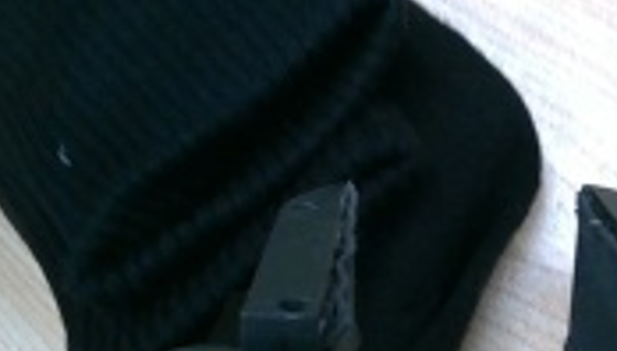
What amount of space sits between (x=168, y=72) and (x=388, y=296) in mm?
60

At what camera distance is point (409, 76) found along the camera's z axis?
0.14m

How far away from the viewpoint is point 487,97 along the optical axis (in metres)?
0.14

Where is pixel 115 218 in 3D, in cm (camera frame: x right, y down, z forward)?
(-3.4, 0.8, 14.2)

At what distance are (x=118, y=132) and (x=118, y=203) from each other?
15 mm

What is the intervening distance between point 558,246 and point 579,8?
0.05 meters

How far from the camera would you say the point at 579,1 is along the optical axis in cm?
14.8

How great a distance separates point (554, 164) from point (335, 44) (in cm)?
4.7

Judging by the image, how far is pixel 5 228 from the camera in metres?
0.18

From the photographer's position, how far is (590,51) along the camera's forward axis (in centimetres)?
14.4

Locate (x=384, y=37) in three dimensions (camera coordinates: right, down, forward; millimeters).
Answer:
(14, -25, 139)

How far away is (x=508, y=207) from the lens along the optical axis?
0.13m

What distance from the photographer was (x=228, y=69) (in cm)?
14.4

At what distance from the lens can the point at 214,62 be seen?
0.15 meters

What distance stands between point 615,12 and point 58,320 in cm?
13.0

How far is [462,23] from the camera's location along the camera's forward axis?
0.507 ft

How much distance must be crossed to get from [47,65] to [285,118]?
5.5 cm

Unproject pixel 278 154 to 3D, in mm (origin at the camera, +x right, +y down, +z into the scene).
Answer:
(-5, -4, 140)
